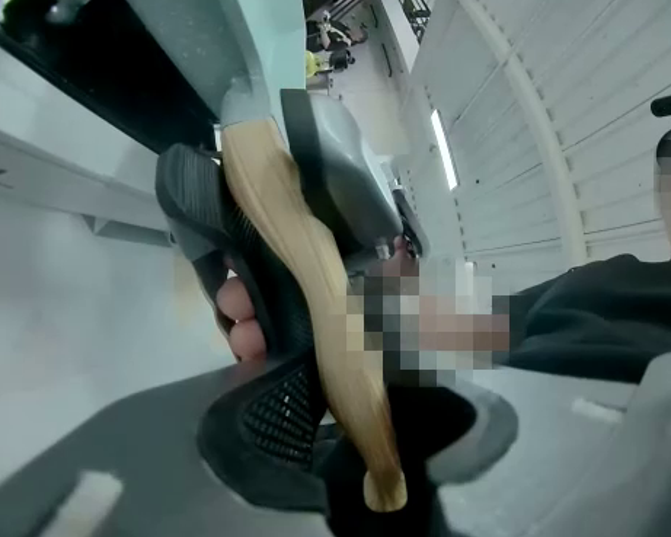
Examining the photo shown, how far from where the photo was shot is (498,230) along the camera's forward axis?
7.461 ft

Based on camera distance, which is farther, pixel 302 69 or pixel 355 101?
pixel 355 101

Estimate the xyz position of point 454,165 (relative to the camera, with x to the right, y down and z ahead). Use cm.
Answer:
(154.0, -131.8, 240.4)

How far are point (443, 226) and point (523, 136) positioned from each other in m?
2.296

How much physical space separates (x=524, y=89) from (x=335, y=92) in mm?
4339

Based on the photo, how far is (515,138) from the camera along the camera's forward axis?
1.625m

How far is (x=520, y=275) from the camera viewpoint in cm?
201.3

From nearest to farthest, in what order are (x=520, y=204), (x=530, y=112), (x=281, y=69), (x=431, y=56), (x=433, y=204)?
(x=281, y=69)
(x=530, y=112)
(x=520, y=204)
(x=431, y=56)
(x=433, y=204)

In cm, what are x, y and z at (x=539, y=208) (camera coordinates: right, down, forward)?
(197.4, -53.1, 158.4)

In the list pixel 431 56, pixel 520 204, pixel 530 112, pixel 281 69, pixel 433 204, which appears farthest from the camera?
pixel 433 204

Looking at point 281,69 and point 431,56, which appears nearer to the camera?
point 281,69

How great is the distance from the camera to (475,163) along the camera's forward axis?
2440 millimetres

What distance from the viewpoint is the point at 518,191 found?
180.4 centimetres

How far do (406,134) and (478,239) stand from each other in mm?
3108

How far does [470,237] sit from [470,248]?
0.160m

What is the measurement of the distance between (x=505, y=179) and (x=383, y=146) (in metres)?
3.095

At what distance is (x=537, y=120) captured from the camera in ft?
3.792

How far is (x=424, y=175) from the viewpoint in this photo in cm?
414.5

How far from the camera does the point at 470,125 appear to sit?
7.522ft

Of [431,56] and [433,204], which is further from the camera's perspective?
[433,204]

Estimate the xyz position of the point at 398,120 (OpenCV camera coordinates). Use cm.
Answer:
(141.4, -340.6, 424.4)

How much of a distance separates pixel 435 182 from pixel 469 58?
2.212 m

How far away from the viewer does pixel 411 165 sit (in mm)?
4701
